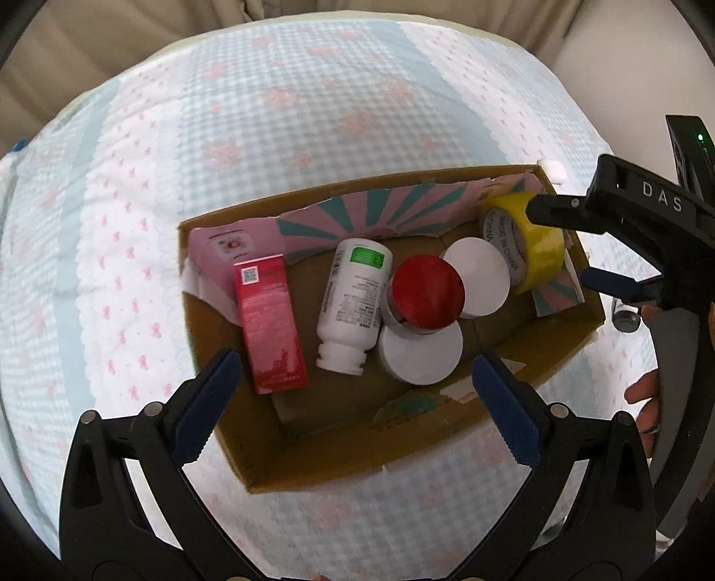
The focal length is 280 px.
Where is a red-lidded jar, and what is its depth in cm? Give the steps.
Location: (427, 293)
Edge pixels: (426, 254), (426, 330)
Size in the image = 330 − 254 = 76 px
Actual size ≈ 5.0 cm
Depth = focal length × actual size ÷ size in the image = 280 × 5.0 ÷ 76 = 18.4 cm
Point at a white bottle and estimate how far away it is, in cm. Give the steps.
Location: (353, 304)
Edge pixels: (339, 372), (366, 239)
Size in the image = √((366 − 339)² + (372 − 239)²) = 136 px
Actual size ≈ 10.3 cm
Depth = focal length × actual size ÷ size in the image = 280 × 10.3 ÷ 136 = 21.2 cm
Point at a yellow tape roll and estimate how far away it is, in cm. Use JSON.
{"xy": [519, 242], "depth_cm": 21.1}
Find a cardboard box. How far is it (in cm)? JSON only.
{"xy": [417, 434], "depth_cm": 14.0}
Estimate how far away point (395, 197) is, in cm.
19.2
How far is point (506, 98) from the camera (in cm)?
36.8
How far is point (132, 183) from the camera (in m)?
0.24
